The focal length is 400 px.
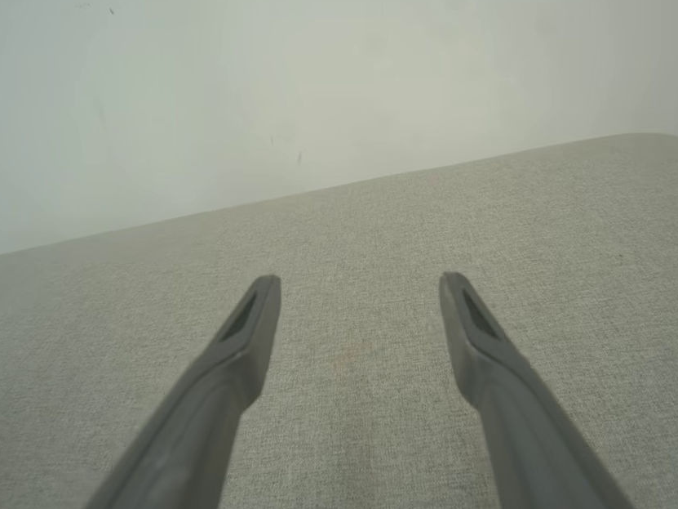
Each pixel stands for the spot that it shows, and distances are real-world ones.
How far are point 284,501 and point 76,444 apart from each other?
13.5cm

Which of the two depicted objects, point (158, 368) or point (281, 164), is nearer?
point (158, 368)

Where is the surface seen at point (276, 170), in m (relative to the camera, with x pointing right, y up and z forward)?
(-0.097, 0.135, 0.660)

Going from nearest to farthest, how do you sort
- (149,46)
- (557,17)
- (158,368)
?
(158,368) < (557,17) < (149,46)

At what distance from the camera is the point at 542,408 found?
0.210 ft

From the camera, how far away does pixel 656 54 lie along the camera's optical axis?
20.54 inches

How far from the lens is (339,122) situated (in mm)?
614

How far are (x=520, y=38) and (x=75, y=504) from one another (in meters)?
0.657

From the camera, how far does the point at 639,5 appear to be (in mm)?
498

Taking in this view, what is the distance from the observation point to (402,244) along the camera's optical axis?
31.3cm

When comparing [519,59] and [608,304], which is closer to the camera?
[608,304]

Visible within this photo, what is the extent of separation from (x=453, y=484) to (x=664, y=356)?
4.92 inches

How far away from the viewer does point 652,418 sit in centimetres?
16.0

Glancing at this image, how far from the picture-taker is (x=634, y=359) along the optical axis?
0.604 feet

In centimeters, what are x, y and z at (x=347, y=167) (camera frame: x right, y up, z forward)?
(1.5, 13.8, 64.8)

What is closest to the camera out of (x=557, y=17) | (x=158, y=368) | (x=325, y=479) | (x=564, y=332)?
(x=325, y=479)

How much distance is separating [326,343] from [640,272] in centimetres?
19.9

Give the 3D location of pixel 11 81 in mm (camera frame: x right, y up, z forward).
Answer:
(-483, 256, 628)

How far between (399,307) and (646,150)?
33.5 centimetres

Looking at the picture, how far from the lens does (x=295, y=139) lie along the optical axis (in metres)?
0.633

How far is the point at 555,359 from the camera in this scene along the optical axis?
19.5 centimetres

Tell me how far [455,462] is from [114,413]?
197 mm
